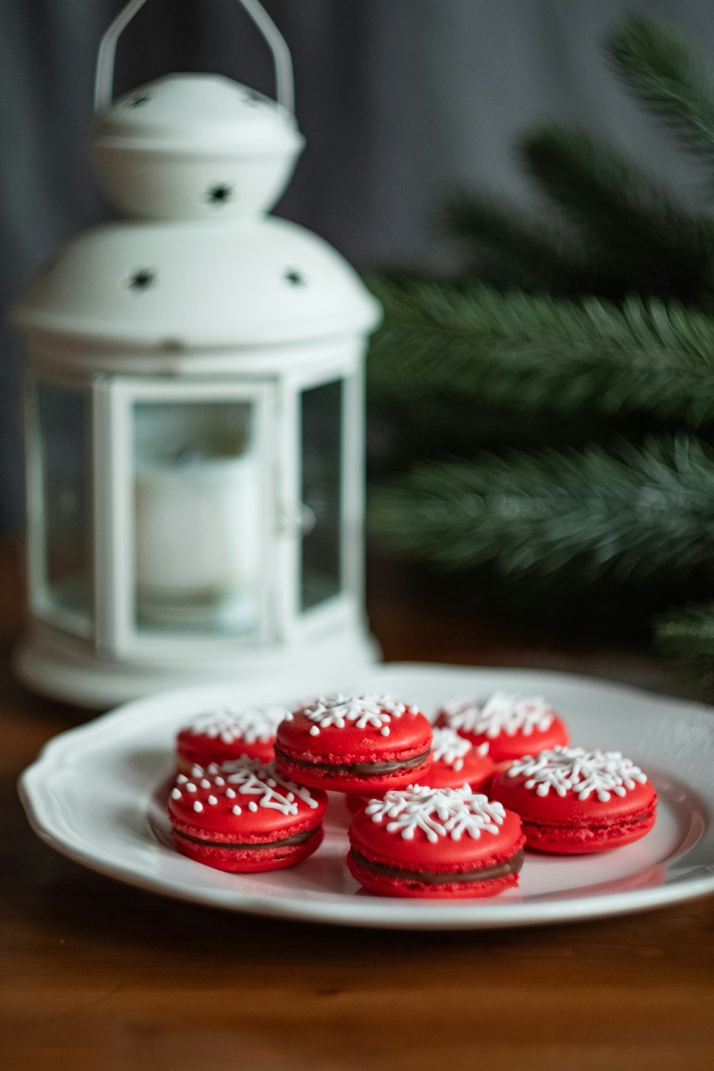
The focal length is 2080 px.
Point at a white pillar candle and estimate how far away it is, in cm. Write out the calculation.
Location: (197, 530)
Edges: (177, 605), (216, 458)
Size in the image = √((216 − 177)² + (605 − 458)²) = 152 px
Real size ≈ 5.7 cm
Depth = focal length × real size ÷ size in the image = 2080 × 5.7 ÷ 152 = 78.0 cm
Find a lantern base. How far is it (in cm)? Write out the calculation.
Location: (145, 679)
Edges: (16, 672), (379, 660)
Size in the image = √((379 − 16)² + (672 − 660)²) = 363 px
Real size ≈ 13.6 cm
Depth = focal length × real size ÷ size in the image = 2080 × 13.6 ÷ 363 = 77.9 cm
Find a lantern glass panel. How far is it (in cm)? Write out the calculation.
Location: (66, 503)
Edges: (61, 385), (70, 627)
Size in the image = √((70 − 61)² + (627 − 385)²) = 242 px
Real size ≈ 9.3 cm
Depth = focal length × real size ÷ size in the image = 2080 × 9.3 ÷ 242 = 79.9 cm
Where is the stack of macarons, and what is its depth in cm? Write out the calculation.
Location: (400, 790)
Edges: (173, 786), (653, 795)
Size in the image = √((653 − 173)² + (795 − 786)²) = 480 px
Real size ≈ 14.7 cm
Depth = focal length × real size ÷ size in the image = 2080 × 14.7 ÷ 480 = 63.7 cm
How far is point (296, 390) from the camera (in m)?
0.77
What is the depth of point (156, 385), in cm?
74.8
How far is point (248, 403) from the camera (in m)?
0.76
